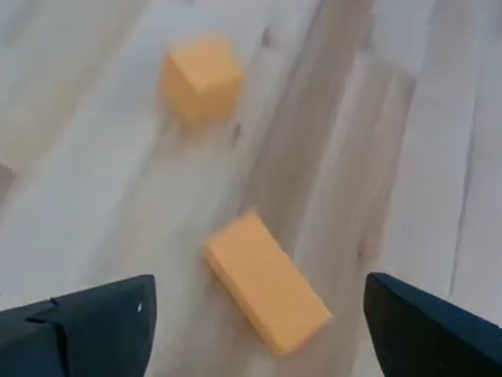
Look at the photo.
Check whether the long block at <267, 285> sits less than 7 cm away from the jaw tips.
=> no
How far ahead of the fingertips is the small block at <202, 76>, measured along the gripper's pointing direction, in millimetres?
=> About 130 mm along the axis.
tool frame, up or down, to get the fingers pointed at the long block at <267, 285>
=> Shift down.
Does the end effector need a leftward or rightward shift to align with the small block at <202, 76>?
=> Left, judging by the image.
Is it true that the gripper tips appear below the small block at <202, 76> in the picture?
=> Yes.
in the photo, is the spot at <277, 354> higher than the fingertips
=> No.
